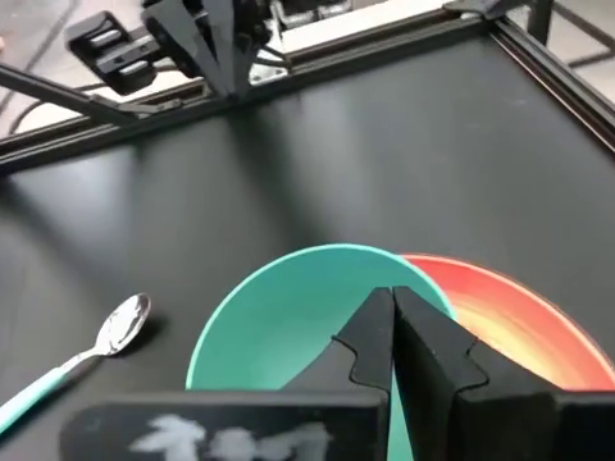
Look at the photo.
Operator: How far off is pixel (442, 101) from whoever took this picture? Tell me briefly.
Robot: It's roughly 476mm from the lens.
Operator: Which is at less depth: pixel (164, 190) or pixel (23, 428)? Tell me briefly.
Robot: Pixel (23, 428).
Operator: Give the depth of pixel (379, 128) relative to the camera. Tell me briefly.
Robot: About 473mm.
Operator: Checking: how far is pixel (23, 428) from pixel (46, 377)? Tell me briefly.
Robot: Just about 39mm.
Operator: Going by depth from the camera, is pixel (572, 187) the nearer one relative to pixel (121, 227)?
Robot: yes
